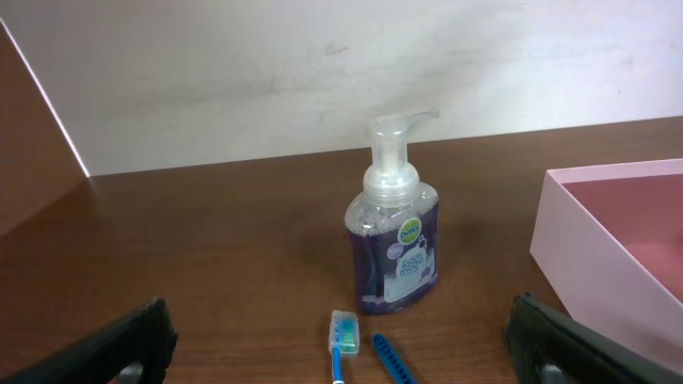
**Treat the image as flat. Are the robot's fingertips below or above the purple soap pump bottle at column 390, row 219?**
below

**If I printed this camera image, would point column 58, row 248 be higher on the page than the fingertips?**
yes

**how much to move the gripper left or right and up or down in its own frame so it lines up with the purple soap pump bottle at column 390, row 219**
right 36 mm / down 57 mm

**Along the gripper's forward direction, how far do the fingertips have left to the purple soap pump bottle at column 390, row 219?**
about 149 mm

